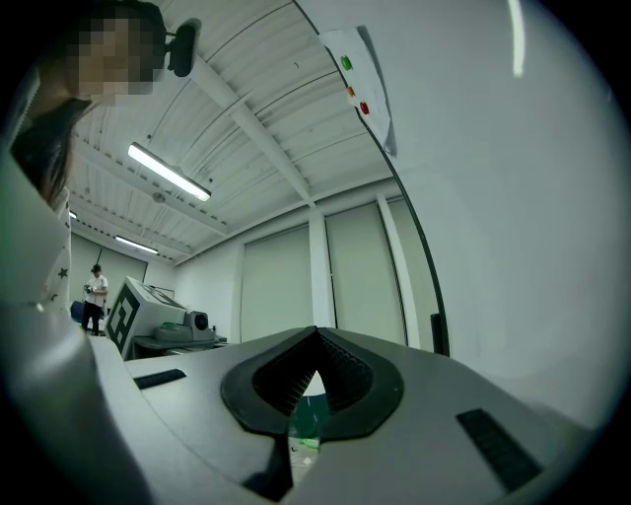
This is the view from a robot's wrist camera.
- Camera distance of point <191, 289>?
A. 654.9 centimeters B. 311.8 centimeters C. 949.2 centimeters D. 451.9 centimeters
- B
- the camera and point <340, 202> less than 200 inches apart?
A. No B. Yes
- B
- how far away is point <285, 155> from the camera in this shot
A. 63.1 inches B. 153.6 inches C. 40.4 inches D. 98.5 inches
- A
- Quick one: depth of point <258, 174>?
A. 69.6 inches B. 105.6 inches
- A
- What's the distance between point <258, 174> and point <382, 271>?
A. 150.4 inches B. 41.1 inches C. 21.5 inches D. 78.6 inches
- D
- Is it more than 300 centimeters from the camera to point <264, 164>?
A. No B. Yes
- A
